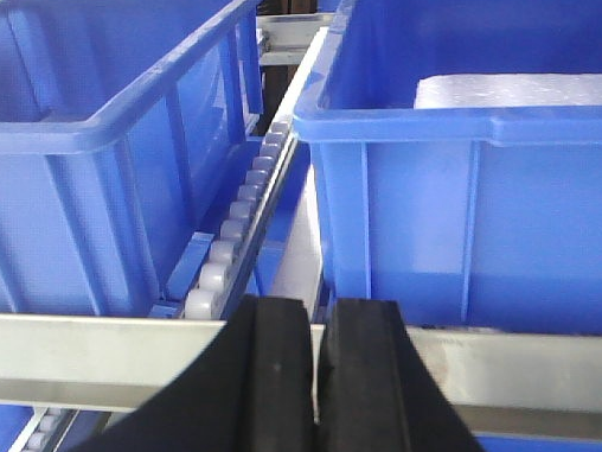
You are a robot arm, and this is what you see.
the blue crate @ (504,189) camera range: 37.2 centimeters
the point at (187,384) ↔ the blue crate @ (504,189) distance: 32.4 centimeters
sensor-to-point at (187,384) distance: 8.6 centimeters
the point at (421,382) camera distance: 9.3 centimeters
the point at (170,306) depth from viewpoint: 47.8 centimeters
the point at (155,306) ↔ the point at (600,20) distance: 61.7 centimeters
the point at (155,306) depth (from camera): 47.6 centimeters
